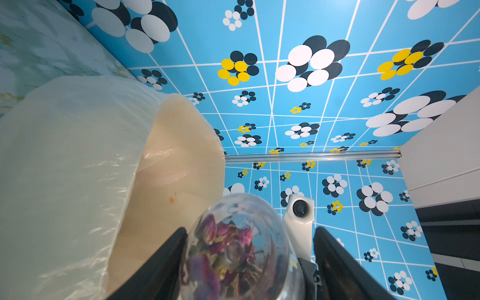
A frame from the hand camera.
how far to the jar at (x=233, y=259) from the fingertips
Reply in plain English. approx 0.022 metres
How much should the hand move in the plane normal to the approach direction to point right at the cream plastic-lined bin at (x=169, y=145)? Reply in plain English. Shift 0.125 metres left and 0.037 metres down.
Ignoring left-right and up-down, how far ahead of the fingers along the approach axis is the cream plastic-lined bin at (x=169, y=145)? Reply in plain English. 0.171 metres or so.
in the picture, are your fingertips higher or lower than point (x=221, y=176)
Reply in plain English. The fingertips are lower in the picture.
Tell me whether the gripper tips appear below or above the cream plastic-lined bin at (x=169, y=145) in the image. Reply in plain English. In the image, the gripper tips are below the cream plastic-lined bin at (x=169, y=145).
